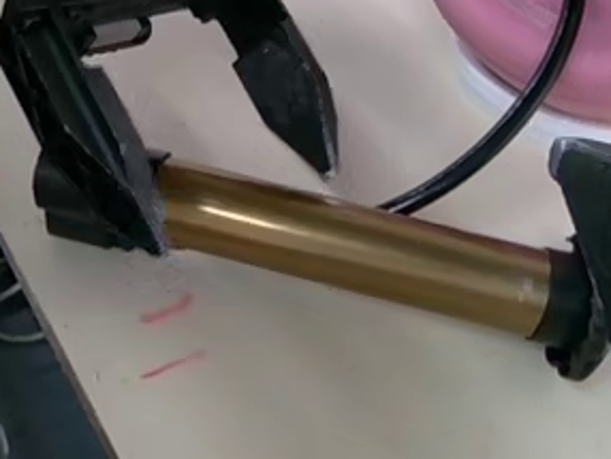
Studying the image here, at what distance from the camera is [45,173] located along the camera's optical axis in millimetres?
279

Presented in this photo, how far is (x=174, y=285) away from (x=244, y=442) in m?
0.064

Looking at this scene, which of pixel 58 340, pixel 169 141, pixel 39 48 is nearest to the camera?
pixel 39 48

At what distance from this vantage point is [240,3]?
0.282 meters

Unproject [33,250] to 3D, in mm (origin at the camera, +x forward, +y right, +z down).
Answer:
(301, -100, 8)

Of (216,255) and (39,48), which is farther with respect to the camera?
(216,255)

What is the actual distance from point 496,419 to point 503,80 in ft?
0.490

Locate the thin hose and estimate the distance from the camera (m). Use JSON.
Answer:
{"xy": [513, 118], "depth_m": 0.302}

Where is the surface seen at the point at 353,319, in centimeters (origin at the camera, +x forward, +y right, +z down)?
(29.6, 1.6, 3.0)

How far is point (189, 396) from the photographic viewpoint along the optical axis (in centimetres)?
27.0

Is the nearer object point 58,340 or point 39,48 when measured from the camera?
point 39,48

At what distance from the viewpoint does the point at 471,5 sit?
34.1 centimetres

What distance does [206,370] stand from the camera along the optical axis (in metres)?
0.277

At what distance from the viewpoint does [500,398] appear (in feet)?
0.922

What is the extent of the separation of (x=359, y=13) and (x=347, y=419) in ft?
0.731

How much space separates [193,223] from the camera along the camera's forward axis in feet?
0.915

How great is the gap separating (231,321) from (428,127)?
131 millimetres

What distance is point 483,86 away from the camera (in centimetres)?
37.9
